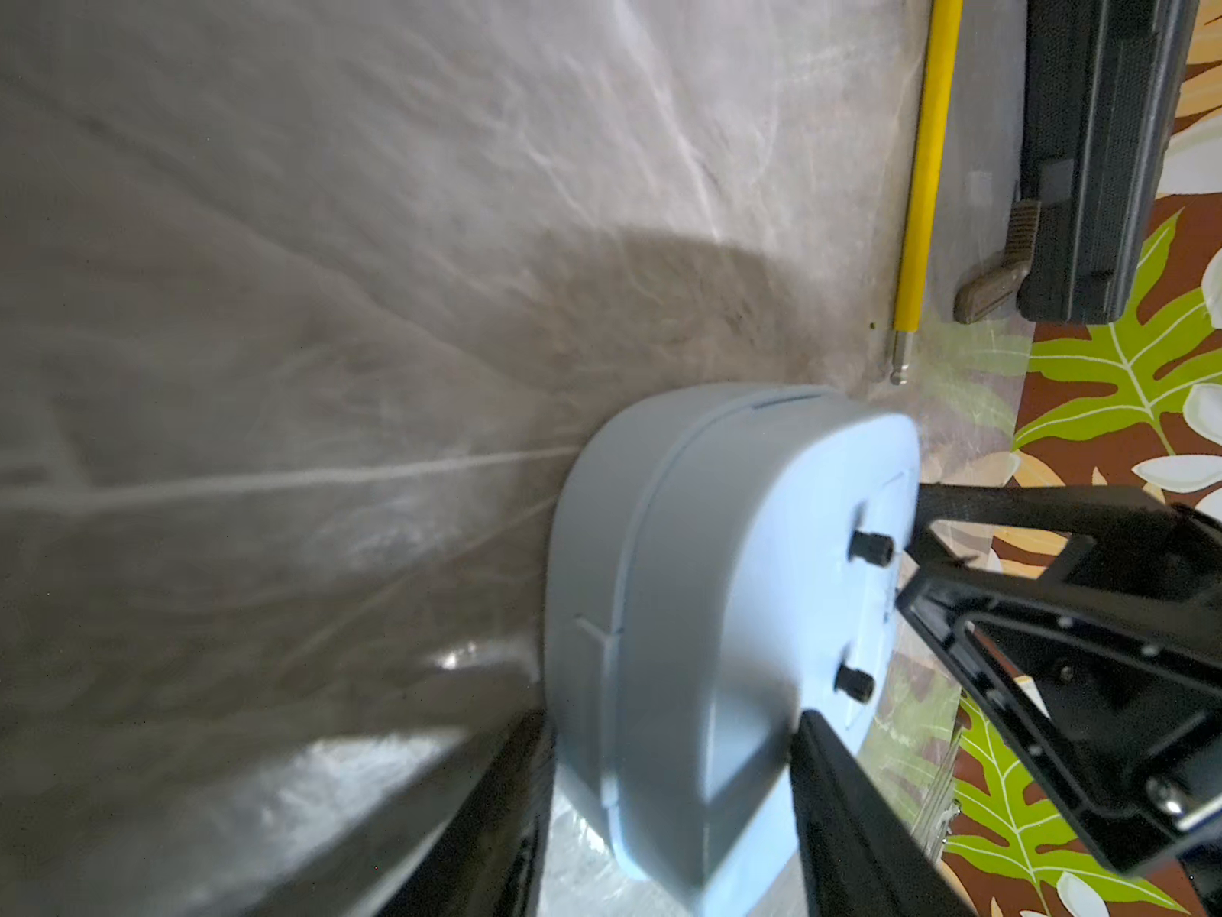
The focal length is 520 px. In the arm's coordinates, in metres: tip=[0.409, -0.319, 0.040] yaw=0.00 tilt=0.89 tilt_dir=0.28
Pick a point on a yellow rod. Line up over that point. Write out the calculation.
Yellow rod: at (943, 40)
Going straight down, the gripper lands at: (673, 745)
Gap right in the image ≈ 0.155 m
Gap up in the image ≈ 0.158 m
Image right, in the arm's axes = (cos(yaw), sin(yaw)) = (cos(0.00), sin(0.00)) = (1.000, 0.000)
Image up, in the arm's axes = (-sin(yaw), cos(yaw)) = (0.000, 1.000)
Move = gap right × image right + gap up × image up = 0.155 × (1.000, 0.000) + 0.158 × (0.000, 1.000) = (0.155, 0.158) m
New position = tip + move = (0.409, -0.319) + (0.155, 0.158) = (0.564, -0.161) m
Length of the move = √(0.155² + 0.158²) = 0.221 m
Lined up before the move (within 0.02 m)? 0.221 ≥ 0.02, so no
